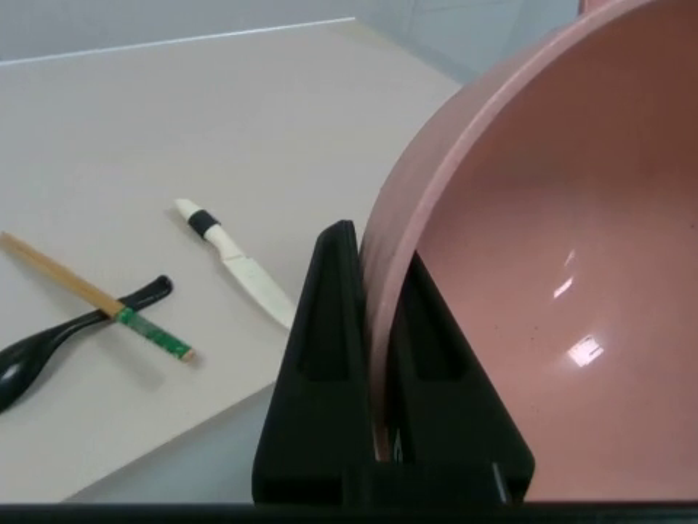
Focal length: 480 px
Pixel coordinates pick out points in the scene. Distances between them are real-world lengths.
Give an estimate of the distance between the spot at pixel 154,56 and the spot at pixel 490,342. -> 28.3 inches
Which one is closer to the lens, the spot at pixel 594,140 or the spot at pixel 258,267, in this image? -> The spot at pixel 594,140
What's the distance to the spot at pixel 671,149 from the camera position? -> 5.9 inches
